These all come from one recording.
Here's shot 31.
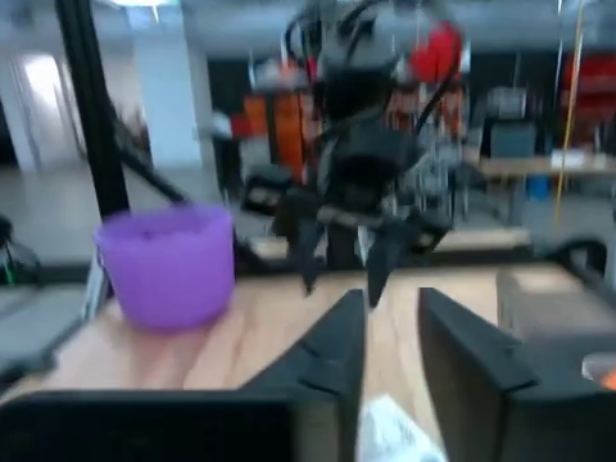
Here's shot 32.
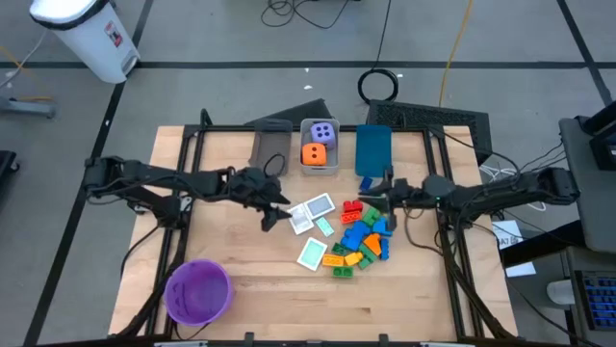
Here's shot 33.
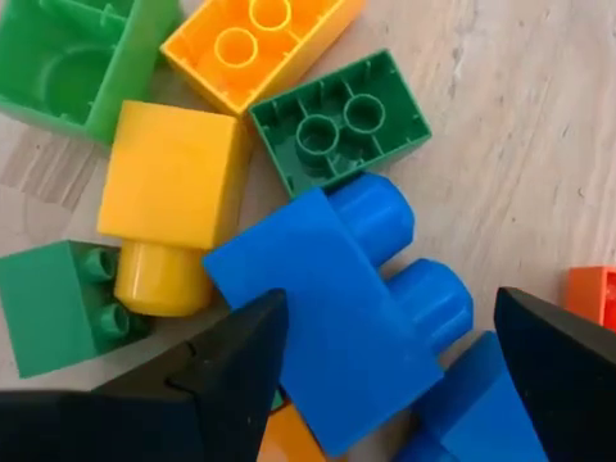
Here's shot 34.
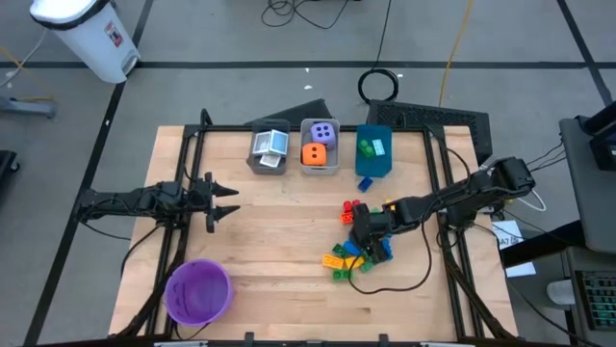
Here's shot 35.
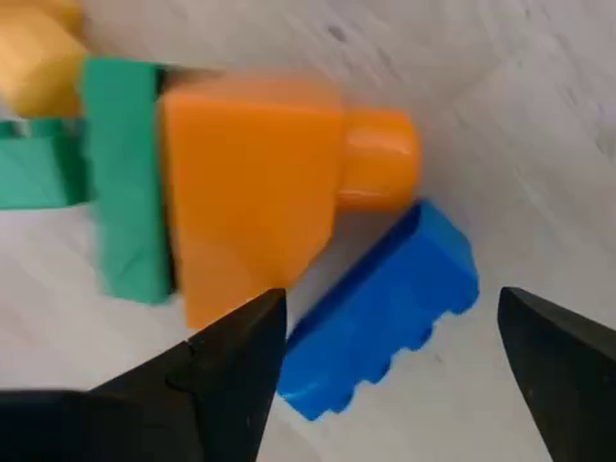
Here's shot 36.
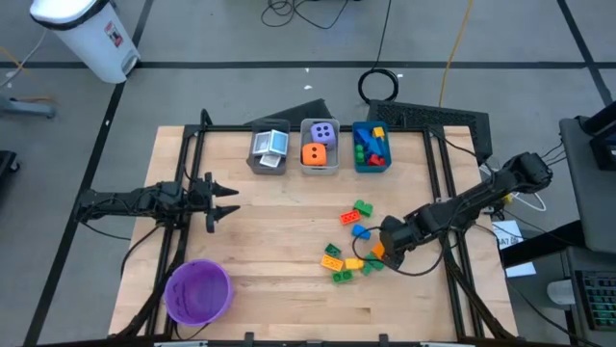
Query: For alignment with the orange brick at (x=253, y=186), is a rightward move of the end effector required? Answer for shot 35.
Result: no
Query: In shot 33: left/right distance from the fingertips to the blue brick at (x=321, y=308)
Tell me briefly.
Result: Close to 1.8 cm left.
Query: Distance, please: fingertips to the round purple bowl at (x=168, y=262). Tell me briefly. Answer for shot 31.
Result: 44.4 cm, roughly.
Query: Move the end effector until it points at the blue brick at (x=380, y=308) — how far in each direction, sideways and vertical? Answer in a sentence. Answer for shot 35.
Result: Jog 0.2 cm left and 0.5 cm down.
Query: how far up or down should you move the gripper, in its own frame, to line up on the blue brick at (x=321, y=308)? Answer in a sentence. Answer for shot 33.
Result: Nudge it 0.3 cm down.
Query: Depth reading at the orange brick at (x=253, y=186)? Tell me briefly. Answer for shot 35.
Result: Around 10.3 cm.
